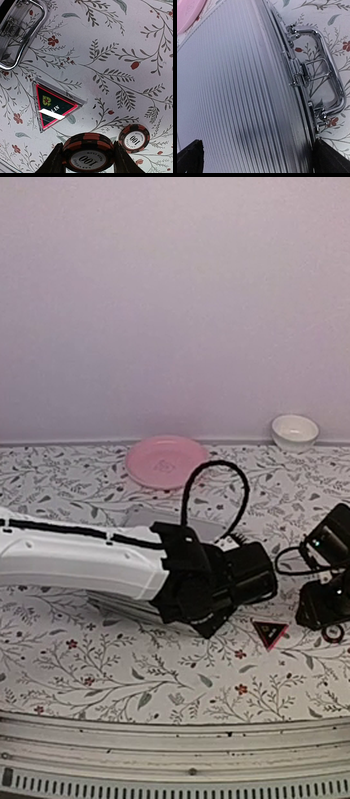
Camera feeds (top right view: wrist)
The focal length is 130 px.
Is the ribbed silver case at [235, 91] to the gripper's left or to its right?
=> Pretty sure it's left.
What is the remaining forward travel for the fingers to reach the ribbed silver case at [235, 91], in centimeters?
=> 4 cm or so.
